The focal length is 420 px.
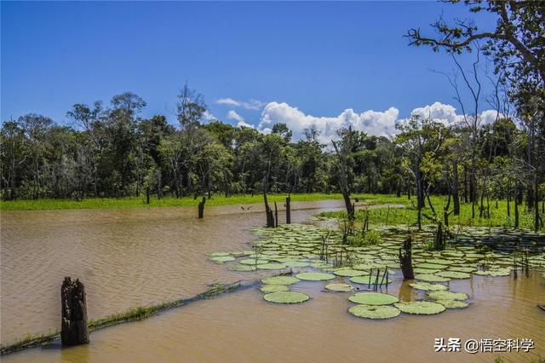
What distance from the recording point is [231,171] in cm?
5731

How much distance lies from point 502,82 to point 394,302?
13281 mm

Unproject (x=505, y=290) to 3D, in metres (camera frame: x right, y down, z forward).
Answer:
(4.80, 2.24, 8.62)

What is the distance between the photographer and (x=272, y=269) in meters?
10.5

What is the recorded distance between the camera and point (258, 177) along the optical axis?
60500 mm

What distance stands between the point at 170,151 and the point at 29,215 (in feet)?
65.3

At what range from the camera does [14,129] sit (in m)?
46.7

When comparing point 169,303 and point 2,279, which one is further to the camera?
point 2,279

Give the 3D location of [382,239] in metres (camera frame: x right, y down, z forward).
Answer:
(4.11, 2.14, 15.56)

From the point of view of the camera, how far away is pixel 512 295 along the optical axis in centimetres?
828

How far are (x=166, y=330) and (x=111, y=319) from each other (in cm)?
101

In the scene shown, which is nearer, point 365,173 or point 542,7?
point 542,7

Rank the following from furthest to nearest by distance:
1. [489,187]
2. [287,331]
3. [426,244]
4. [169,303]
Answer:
[489,187]
[426,244]
[169,303]
[287,331]

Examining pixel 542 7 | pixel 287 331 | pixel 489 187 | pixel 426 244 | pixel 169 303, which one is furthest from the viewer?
pixel 489 187

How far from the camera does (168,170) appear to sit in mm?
50844

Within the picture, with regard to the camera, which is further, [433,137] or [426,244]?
[433,137]

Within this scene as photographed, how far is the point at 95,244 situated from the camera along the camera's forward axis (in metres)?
15.7

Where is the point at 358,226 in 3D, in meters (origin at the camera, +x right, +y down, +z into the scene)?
(4.14, 2.14, 20.00)

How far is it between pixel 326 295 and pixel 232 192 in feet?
153

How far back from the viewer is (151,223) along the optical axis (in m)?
23.5

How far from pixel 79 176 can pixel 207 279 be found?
1681 inches

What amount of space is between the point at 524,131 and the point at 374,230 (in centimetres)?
1189

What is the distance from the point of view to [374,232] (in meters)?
15.9
